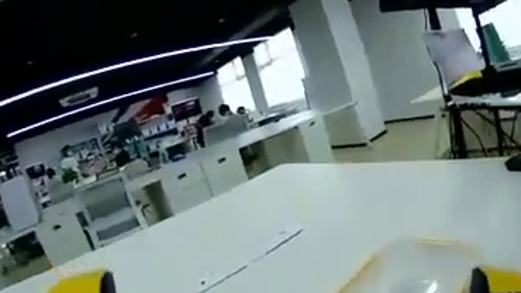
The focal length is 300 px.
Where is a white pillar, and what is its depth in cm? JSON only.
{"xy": [338, 75], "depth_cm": 441.6}
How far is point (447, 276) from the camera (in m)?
0.36
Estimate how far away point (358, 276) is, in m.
0.34
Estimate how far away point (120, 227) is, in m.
2.00
